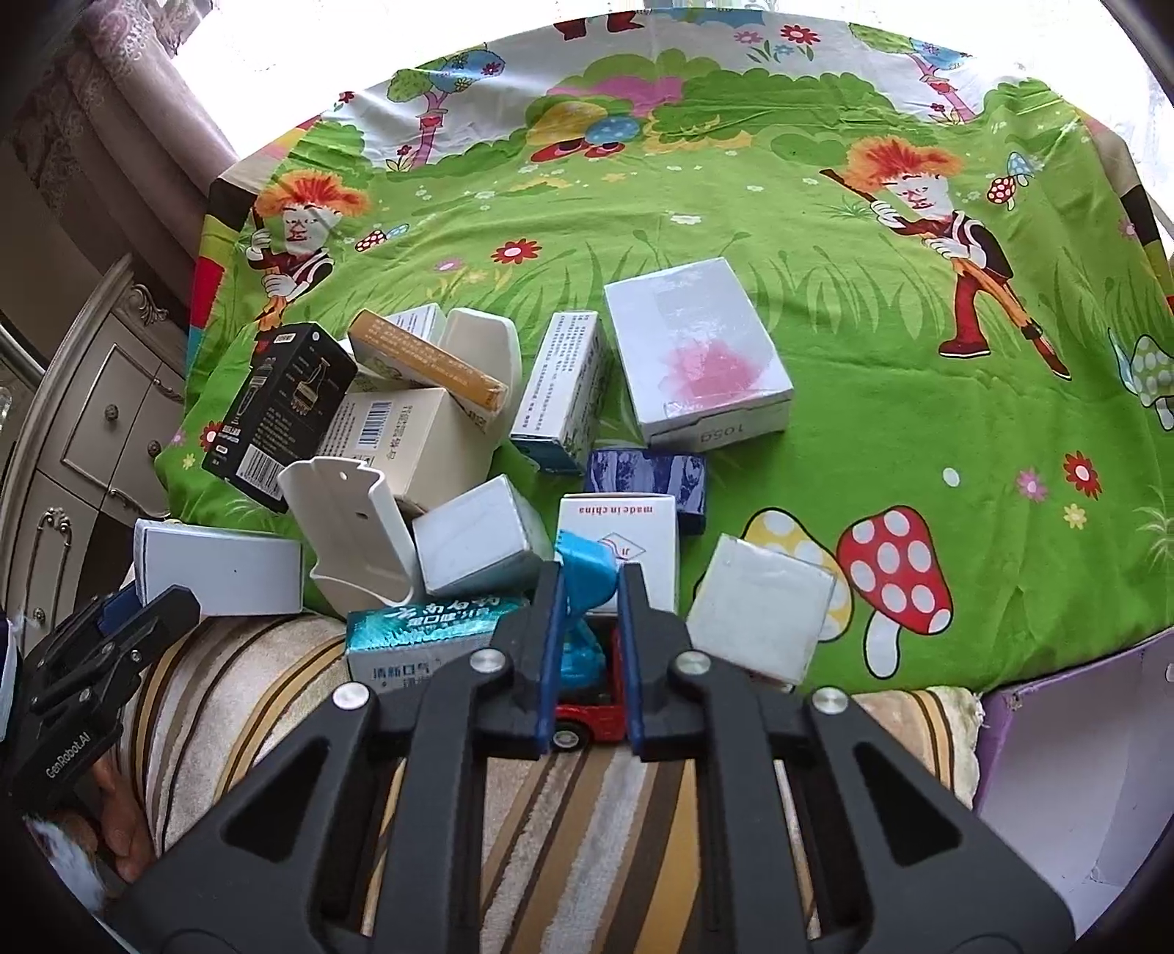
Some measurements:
Question: Rotating the image by a full turn, which half holds the cartoon cloth at (972, 459), right or left?
Answer: Right

Question: Which way should the gripper drift, right or left, to bump into the cartoon cloth at (972, 459)?
Answer: Right

